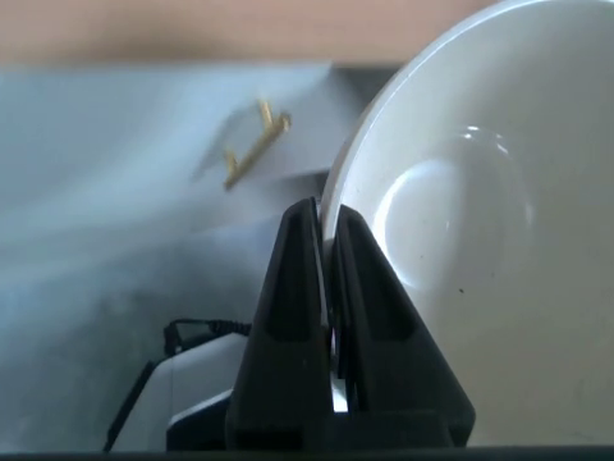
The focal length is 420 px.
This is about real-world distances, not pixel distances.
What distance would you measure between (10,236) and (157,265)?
0.461 m

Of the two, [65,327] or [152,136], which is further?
[65,327]

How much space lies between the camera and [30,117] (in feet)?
0.782

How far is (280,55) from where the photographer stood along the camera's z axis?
226 millimetres

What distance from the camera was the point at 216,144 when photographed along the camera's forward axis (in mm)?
382

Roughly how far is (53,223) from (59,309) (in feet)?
1.377

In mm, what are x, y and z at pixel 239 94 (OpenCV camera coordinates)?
(-48, -98, 299)

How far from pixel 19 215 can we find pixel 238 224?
651 mm

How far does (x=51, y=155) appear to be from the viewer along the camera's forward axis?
29.6cm

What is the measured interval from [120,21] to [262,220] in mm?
900

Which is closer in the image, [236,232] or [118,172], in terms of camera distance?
[118,172]

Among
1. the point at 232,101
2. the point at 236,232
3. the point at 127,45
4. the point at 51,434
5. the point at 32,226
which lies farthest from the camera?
the point at 236,232

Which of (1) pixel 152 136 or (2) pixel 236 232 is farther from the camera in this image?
(2) pixel 236 232

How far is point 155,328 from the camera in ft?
2.850

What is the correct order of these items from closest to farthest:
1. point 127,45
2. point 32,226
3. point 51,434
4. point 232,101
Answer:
point 127,45 < point 232,101 < point 32,226 < point 51,434

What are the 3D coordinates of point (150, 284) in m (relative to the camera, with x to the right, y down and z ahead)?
(-0.340, 0.118, 0.890)

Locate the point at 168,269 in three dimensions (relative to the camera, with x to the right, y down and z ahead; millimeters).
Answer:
(-310, 87, 919)

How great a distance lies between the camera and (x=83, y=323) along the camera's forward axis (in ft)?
2.635

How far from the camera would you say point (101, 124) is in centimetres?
27.6

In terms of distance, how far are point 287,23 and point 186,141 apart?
0.543 feet

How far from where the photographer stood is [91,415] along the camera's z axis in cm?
76.8

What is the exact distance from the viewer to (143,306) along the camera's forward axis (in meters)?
0.871

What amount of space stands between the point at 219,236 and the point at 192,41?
82.8 centimetres
